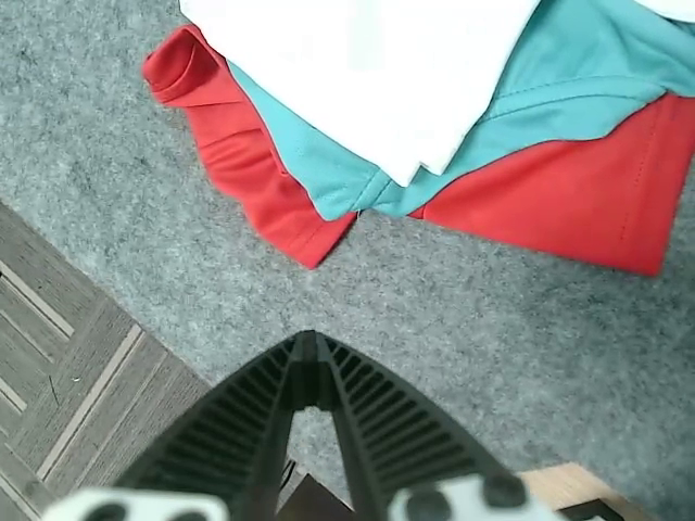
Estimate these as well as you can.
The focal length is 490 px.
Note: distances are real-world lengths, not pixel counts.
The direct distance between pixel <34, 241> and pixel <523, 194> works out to 1.20 m.
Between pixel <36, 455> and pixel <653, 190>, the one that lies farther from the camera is pixel <36, 455>.
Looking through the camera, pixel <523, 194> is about 0.22 m away.
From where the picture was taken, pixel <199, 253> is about 0.27 m away.
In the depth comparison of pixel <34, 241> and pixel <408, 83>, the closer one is pixel <408, 83>.
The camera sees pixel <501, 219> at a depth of 0.23 m.
